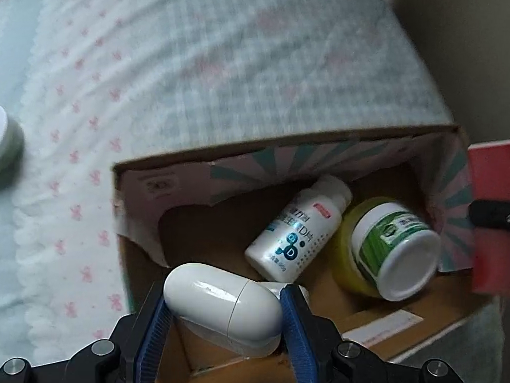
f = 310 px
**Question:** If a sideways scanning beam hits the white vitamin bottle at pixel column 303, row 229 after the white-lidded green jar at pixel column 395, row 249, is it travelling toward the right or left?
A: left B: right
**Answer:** A

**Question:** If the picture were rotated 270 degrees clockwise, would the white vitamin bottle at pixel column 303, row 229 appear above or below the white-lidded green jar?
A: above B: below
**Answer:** B

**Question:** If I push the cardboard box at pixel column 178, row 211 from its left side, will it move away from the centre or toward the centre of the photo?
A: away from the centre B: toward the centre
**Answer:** B

